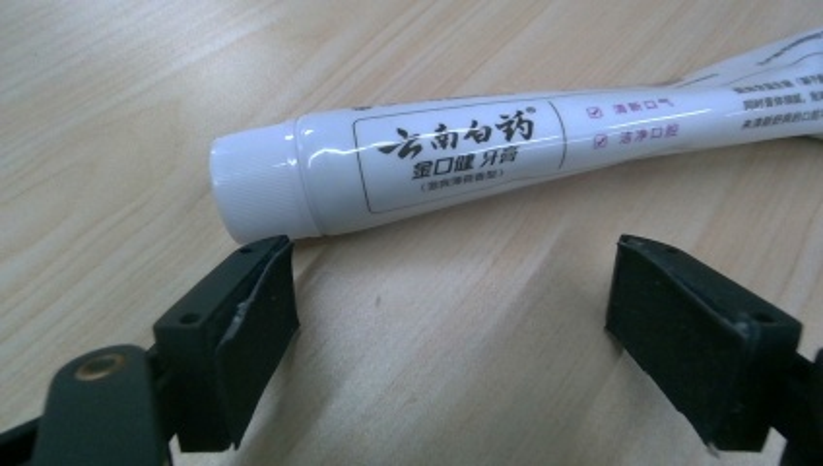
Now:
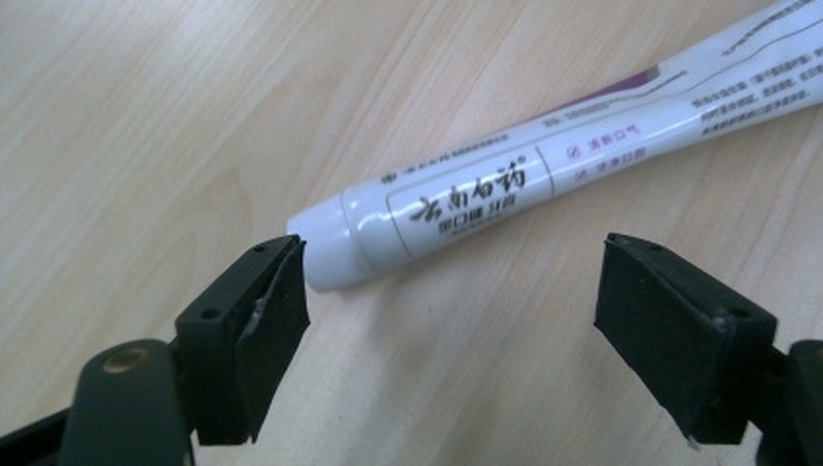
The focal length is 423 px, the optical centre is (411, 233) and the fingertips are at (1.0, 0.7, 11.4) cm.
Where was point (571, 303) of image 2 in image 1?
[569, 307]
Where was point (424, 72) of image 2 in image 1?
[423, 49]
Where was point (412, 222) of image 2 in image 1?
[381, 155]
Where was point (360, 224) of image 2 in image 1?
[312, 155]
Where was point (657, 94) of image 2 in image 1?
[686, 86]
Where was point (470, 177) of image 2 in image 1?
[465, 118]
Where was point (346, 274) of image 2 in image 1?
[280, 220]
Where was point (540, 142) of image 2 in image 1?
[555, 99]
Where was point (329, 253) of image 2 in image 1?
[262, 188]
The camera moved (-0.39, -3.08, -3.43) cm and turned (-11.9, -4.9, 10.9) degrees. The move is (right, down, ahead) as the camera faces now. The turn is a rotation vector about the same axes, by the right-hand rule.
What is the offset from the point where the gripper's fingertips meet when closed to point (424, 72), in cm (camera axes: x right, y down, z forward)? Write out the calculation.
Same point in image 1: (423, 49)
Lens distortion: small
Corrected for the turn = (423, 49) rotated by (11.9, 4.9, -10.9) degrees = (414, -70)
Parallax in y = -70 − 72 = -142 px
Pixels from centre = -70 − 233 = -303 px
Depth = (focal length × move down − pixels from centre × move ahead) ÷ parallax = (423 × (-3.08) − (-303) × (-3.43)) ÷ (-142) = (-1302.84 − 1039.29) ÷ (-142) = -2342.13 ÷ (-142) = 16.5 cm
Right of the camera = (x − centre x) × depth ÷ focal length = (424 − 411) × 16.5 ÷ 423 = 0.5 cm
Down from the camera = (y − centre y) × depth ÷ focal length = (72 − 233) × 16.5 ÷ 423 = -6.3 cm
Offset = (right, down, depth) − fingertips = (0.5, -6.3, 16.5) − (1.0, 0.7, 11.4) = (-0.5, -7.0, 5.1) cm
Would closing now pinch that exact spot? no
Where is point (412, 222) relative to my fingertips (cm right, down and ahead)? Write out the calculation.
Same point in image 1: (381, 155)
Lens distortion: small
Corrected for the turn = (381, 155) rotated by (11.9, 4.9, -10.9) degrees = (393, 64)
Parallax in y = 64 − 222 = -158 px
Pixels from centre = 64 − 233 = -169 px
Depth = (focal length × move down − pixels from centre × move ahead) ÷ parallax = (423 × (-3.08) − (-169) × (-3.43)) ÷ (-158) = (-1302.84 − 579.67) ÷ (-158) = -1882.51 ÷ (-158) = 11.9 cm
Right of the camera = (x − centre x) × depth ÷ focal length = (412 − 411) × 11.9 ÷ 423 = 0.0 cm
Down from the camera = (y − centre y) × depth ÷ focal length = (222 − 233) × 11.9 ÷ 423 = -0.3 cm
Offset = (right, down, depth) − fingertips = (0.0, -0.3, 11.9) − (1.0, 0.7, 11.4) = (-1.0, -1.0, 0.5) cm
Would closing now pinch that exact spot? maybe
